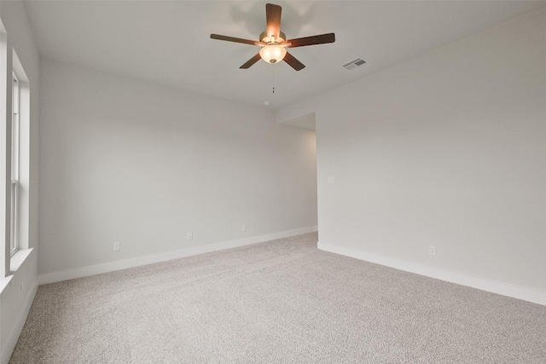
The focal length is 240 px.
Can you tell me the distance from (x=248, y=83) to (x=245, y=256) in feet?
9.15

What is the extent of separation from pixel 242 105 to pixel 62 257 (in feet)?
12.0

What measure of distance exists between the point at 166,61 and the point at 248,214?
290cm

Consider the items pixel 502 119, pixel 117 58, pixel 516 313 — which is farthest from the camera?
pixel 117 58

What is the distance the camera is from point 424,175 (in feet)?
10.2

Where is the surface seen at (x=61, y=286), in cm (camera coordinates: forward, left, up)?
(280, 245, -122)

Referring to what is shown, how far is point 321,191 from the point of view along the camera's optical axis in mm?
4422

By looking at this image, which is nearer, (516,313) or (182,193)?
(516,313)

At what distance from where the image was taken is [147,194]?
364 centimetres

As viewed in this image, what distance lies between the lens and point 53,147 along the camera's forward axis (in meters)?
2.99

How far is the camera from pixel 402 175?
3.32 meters

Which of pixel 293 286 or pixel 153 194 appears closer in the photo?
pixel 293 286

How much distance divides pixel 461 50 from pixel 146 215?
4.63 m

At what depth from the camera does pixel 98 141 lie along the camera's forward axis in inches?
129

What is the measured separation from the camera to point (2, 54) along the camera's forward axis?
1.67 meters

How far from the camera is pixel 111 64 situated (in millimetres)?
3172

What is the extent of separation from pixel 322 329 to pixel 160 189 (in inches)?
119

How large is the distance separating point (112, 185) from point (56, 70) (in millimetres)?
1572

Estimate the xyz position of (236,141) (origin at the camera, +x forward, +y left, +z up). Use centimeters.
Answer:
(467, 70, 78)

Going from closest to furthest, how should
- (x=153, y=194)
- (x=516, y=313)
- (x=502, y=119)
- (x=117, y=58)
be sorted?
(x=516, y=313), (x=502, y=119), (x=117, y=58), (x=153, y=194)

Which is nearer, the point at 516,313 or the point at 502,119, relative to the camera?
the point at 516,313

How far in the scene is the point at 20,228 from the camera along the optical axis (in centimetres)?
229

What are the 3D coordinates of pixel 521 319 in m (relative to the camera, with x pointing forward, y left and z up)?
(2.03, -2.09, -1.16)
